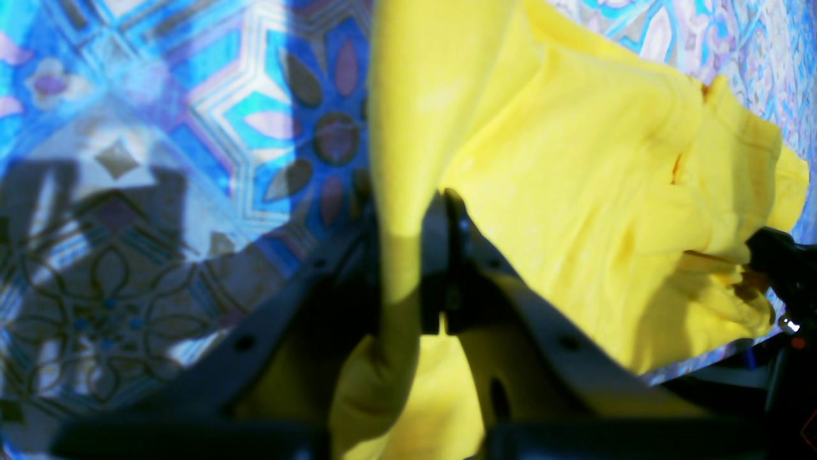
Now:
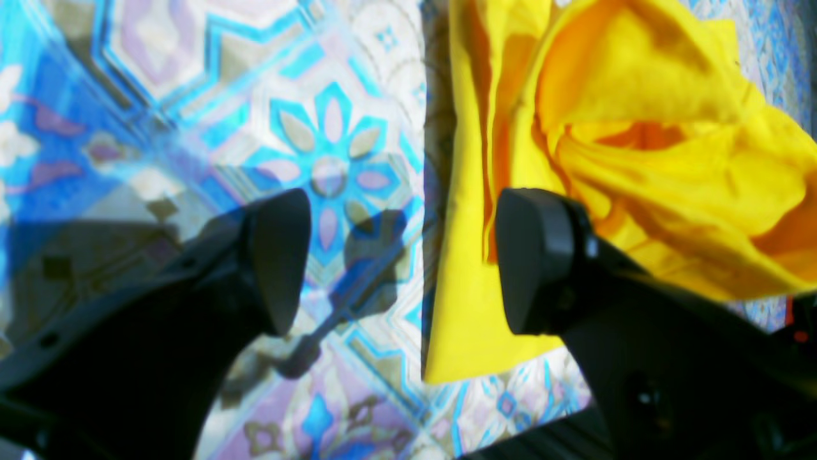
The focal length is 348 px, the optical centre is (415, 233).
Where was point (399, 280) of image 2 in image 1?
hidden
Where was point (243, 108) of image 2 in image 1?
[231, 38]
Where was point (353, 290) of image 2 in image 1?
hidden
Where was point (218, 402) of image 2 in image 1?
hidden
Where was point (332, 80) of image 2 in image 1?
[348, 16]
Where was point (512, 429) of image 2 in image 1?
hidden
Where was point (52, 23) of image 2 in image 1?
out of view
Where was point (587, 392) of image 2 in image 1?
hidden
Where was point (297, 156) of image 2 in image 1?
[299, 109]
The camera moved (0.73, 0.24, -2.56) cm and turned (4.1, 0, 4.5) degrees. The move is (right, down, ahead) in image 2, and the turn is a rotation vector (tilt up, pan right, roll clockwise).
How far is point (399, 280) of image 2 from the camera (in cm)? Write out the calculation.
Same point in image 1: hidden, so can't triangulate
Depth ≈ 16.5 cm
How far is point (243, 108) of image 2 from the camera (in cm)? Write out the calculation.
Same point in image 1: (231, 38)
Lens distortion: small
Corrected for the turn = (231, 38) rotated by (-4.1, 0, -4.5) degrees = (224, 84)
Shift in y = 84 - 108 = -24 px
Pixels from centre = 84 - 233 = -149 px
Depth = (focal length × move down - pixels from centre × move ahead) / shift = (348 × 0.24 - (-149) × (-2.56)) / (-24) = (83.52 - 381.44) / (-24) = -297.92 / (-24) = 12.4 cm
